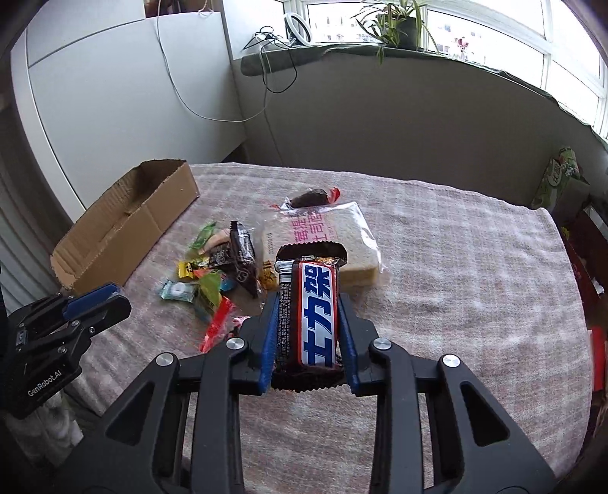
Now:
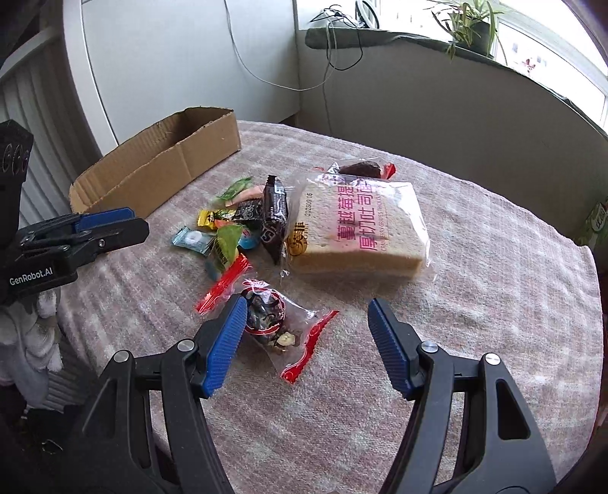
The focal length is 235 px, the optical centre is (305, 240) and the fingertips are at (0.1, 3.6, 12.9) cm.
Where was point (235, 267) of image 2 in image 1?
[222, 309]
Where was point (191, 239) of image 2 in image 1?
[177, 291]
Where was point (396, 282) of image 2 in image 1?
[359, 291]
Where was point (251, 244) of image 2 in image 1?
[230, 286]
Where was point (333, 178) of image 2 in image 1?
[287, 214]
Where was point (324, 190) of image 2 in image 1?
[281, 226]
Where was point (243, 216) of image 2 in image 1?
[217, 262]
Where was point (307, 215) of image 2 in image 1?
[271, 252]
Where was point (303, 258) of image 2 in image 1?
[275, 290]
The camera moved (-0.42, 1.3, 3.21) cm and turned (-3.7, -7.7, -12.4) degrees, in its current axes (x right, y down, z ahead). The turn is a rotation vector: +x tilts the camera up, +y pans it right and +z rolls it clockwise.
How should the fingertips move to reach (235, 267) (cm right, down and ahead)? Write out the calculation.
Same point in image 1: (222, 309)
Lens distortion: too large to triangulate
Estimated depth ~ 16.7 cm
Right of the camera = (x - centre x) * depth / focal length = (235 - 305) * 16.7 / 235 = -5.0 cm
Down from the camera = (y - centre y) * depth / focal length = (267 - 240) * 16.7 / 235 = 1.9 cm
From the fingertips = (right, down, depth) - fingertips = (-5.0, 1.9, 16.7) - (0.1, 3.6, 12.9) = (-5.1, -1.7, 3.8) cm
Would the fingertips close on that exact spot? no
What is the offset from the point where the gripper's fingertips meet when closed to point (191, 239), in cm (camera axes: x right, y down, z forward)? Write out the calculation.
Same point in image 1: (177, 291)
Lens distortion: too large to triangulate
Estimated depth ~ 20.6 cm
Right of the camera ~ -10.9 cm
Down from the camera ~ -0.1 cm
From the fingertips = (right, down, depth) - fingertips = (-10.9, -0.1, 20.6) - (0.1, 3.6, 12.9) = (-11.0, -3.7, 7.7) cm
Would the fingertips close on that exact spot? no
